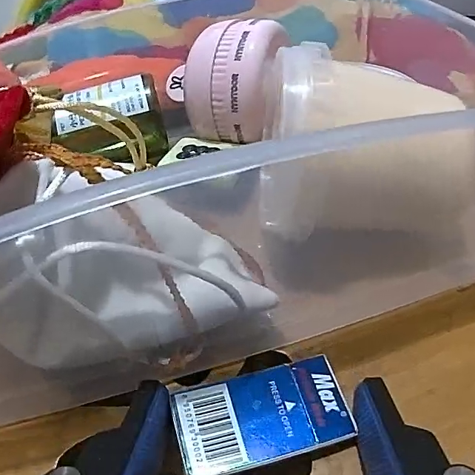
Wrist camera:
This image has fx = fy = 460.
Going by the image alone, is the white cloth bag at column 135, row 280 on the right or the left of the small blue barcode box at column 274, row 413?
Left
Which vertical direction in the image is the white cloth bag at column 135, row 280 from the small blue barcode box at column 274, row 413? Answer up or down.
Up
